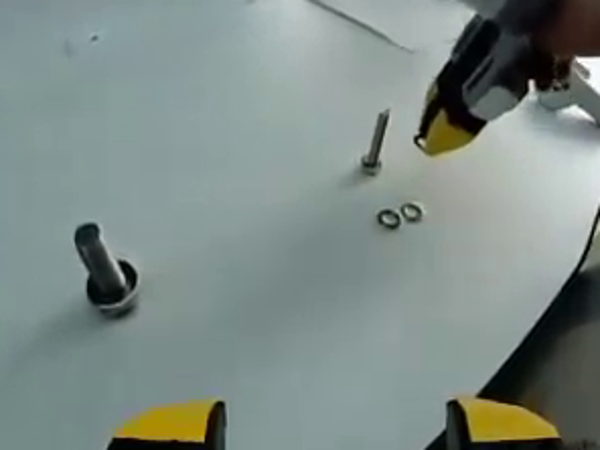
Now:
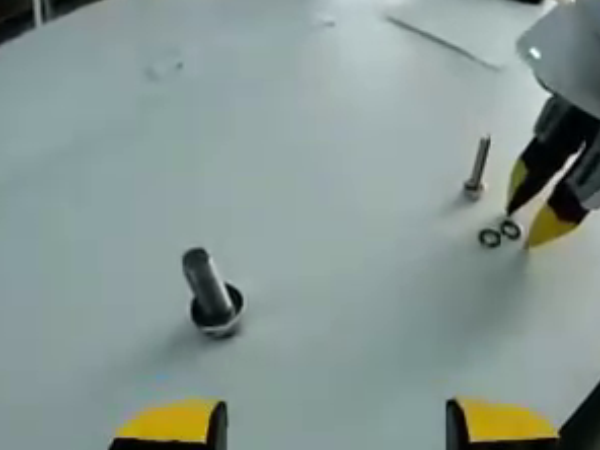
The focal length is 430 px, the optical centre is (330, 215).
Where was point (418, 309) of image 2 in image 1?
[314, 286]
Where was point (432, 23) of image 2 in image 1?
[354, 5]
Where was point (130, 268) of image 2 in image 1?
[34, 243]
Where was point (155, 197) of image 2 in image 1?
[60, 171]
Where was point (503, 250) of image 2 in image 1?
[403, 230]
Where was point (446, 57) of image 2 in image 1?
[362, 38]
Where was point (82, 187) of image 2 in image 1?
out of view
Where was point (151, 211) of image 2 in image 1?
[55, 185]
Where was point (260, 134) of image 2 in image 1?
[167, 109]
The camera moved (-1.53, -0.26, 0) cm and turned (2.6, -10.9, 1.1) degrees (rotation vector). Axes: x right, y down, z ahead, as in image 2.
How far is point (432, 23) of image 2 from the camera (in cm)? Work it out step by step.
Same point in image 1: (354, 5)
Lens distortion: too large to triangulate
Depth by eye ~ 63.6 cm
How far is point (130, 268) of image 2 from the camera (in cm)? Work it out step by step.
Same point in image 1: (34, 243)
Lens distortion: too large to triangulate
Depth by eye ~ 31.3 cm
